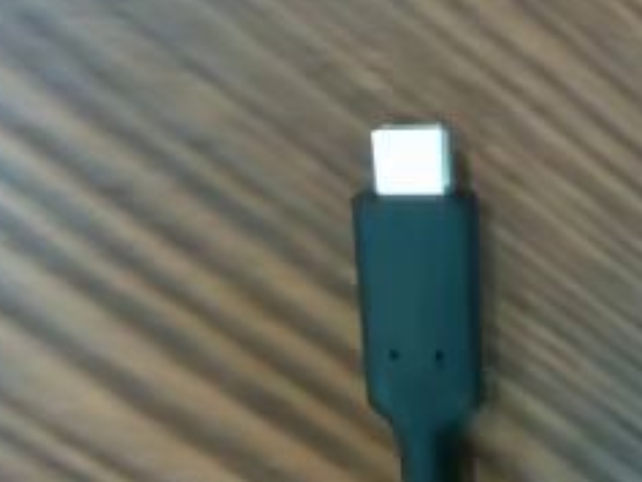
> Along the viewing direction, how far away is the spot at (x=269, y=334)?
9.6 centimeters from the camera.
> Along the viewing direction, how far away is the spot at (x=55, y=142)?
9.3 centimeters from the camera.
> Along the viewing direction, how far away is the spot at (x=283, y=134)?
9.1 centimeters from the camera.
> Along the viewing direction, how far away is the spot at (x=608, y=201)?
8.9 centimeters from the camera.
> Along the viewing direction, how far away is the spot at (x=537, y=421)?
9.6 centimeters from the camera.
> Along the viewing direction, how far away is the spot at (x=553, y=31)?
8.5 centimeters from the camera.
